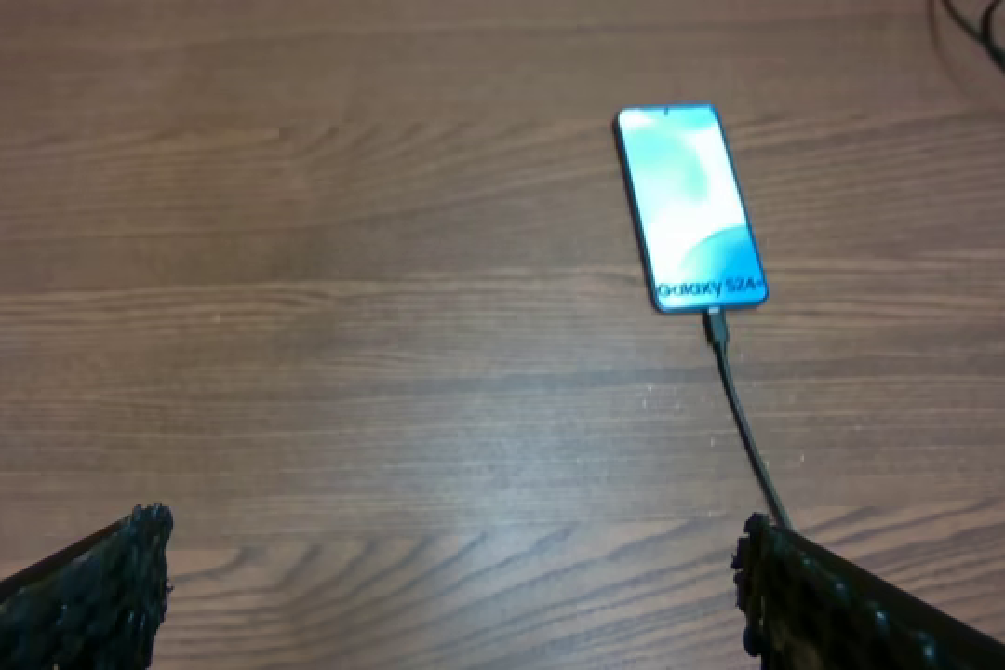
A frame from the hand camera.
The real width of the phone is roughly 3 inches.
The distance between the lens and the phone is 16 inches.
